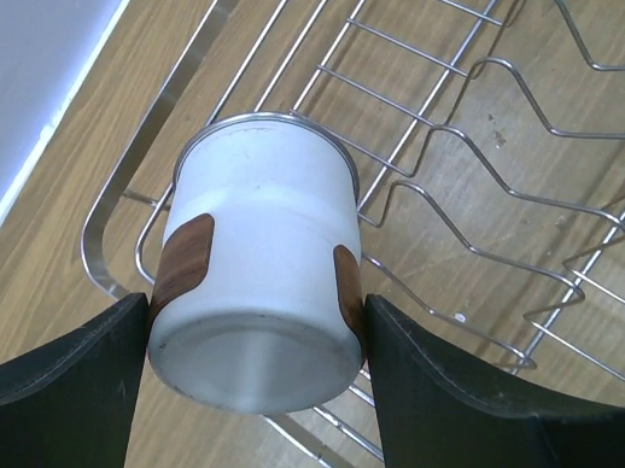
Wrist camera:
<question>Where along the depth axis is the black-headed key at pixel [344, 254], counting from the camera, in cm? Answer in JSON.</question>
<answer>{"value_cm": null}</answer>
